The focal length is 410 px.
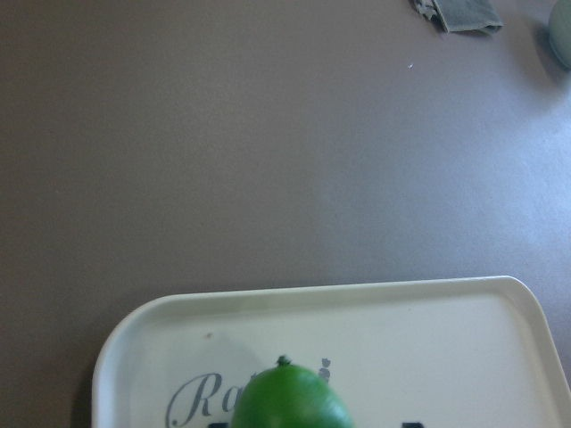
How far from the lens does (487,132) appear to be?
378mm

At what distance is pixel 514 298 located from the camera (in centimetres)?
30.2

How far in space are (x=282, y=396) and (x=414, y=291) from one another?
0.132 meters

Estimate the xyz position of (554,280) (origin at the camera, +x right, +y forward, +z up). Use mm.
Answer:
(219, 338, -52)

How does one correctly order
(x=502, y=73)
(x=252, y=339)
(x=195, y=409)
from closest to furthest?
1. (x=195, y=409)
2. (x=252, y=339)
3. (x=502, y=73)

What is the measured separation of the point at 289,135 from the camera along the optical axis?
0.863 ft

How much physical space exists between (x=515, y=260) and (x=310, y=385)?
0.791 feet

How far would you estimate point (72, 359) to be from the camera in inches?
6.39

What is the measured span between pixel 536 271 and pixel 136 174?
309 millimetres

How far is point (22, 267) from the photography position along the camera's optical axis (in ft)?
0.548

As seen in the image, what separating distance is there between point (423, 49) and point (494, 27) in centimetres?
13.3

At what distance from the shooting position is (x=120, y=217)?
19.3 cm

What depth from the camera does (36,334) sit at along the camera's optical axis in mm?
160

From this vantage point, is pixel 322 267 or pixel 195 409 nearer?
pixel 195 409

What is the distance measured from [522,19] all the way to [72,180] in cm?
57.1

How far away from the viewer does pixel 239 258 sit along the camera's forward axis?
0.699ft

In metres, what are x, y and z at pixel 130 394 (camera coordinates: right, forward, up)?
(-0.061, 0.164, -0.071)

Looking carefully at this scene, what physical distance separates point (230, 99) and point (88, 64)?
79 mm

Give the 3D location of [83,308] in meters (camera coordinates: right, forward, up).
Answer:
(-0.084, 0.171, -0.038)

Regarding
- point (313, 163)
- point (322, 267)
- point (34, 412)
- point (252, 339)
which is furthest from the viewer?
point (313, 163)

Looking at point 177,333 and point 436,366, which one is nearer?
point 177,333

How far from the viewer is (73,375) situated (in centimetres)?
16.0

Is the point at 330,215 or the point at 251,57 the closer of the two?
the point at 330,215
